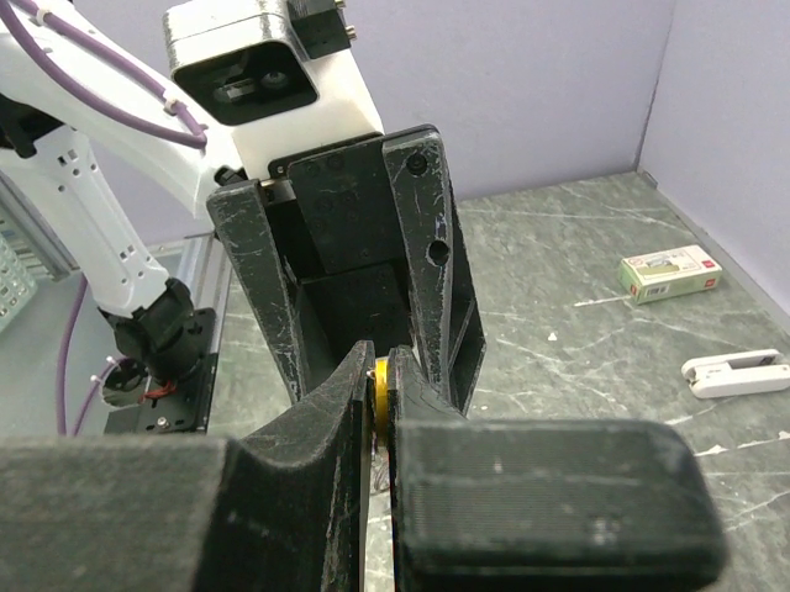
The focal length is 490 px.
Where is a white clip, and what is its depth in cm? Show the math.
Pixel: (735, 370)
Opposite edges: (733, 354), (738, 394)
Apparent span = sqrt((738 - 733)**2 + (394 - 354)**2) = 40 px
Physical span ~ 4.3 cm
Depth = focal length * physical span / apparent span = 490 * 4.3 / 40 = 52.7 cm
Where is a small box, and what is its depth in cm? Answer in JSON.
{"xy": [668, 273], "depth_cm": 62.0}
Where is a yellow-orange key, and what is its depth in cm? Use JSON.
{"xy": [384, 385], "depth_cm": 10.8}
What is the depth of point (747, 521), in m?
0.44
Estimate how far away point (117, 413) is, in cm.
59.2
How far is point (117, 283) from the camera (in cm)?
48.6
